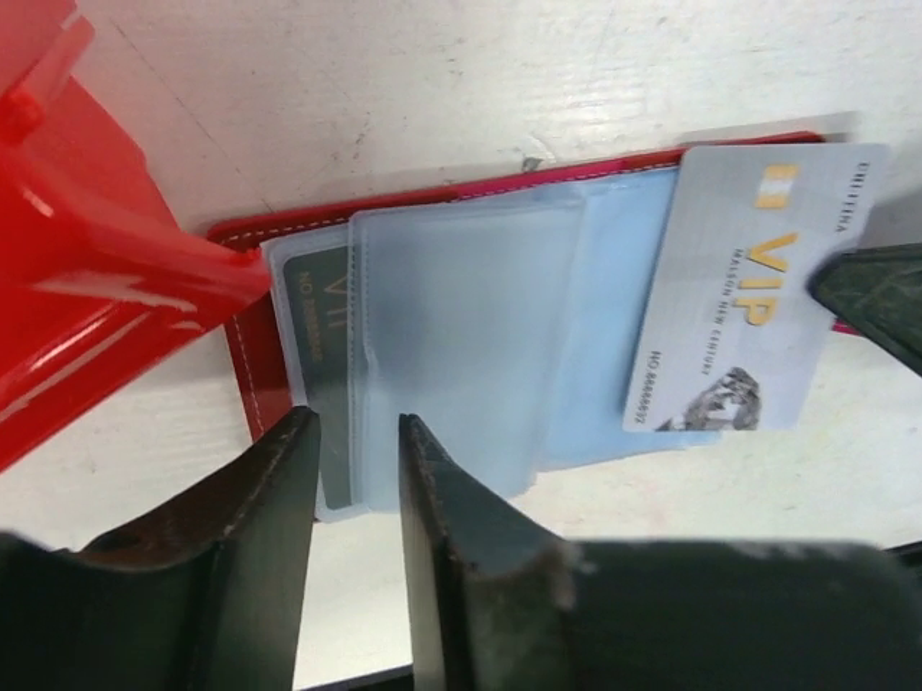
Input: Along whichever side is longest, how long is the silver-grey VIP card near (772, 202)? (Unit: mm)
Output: Approx. 86 mm
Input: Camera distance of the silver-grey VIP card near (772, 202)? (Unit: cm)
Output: Approx. 16.2 cm
